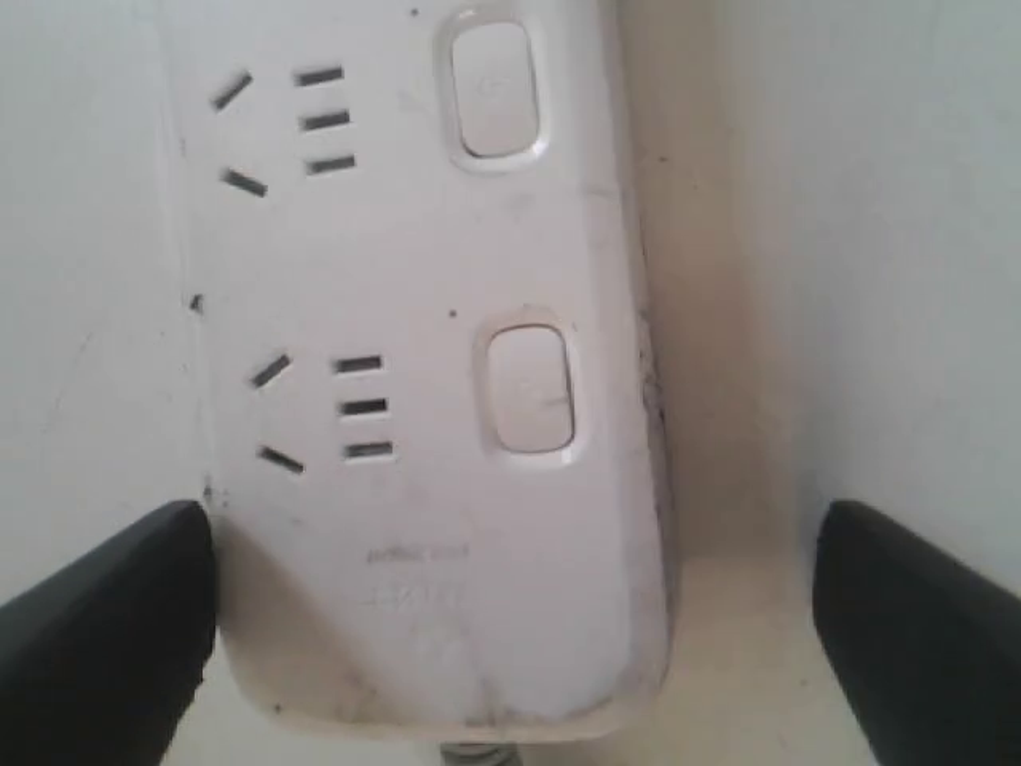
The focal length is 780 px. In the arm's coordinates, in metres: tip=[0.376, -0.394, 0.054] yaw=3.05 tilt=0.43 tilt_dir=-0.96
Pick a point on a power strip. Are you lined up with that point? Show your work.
Power strip: at (417, 256)
Going straight down, the gripper lands at: (518, 557)
Offset right in the image ≈ -0.010 m
Offset up in the image ≈ 0.045 m
Image right, in the arm's axes = (cos(yaw), sin(yaw)) = (cos(3.05), sin(3.05)) = (-0.996, 0.091)
Image up, in the arm's axes = (-sin(yaw), cos(yaw)) = (-0.091, -0.996)
Move = offset right × image right + offset up × image up = -0.010 × (-0.996, 0.091) + 0.045 × (-0.091, -0.996) = (0.006, -0.046) m
Goal = tip + move = (0.376, -0.394) + (0.006, -0.046) = (0.382, -0.440) m
Length of the move = √(0.006² + (-0.046)²) = 0.046 m
Lined up (within 0.02 m)? 0.046 ≥ 0.02, so no
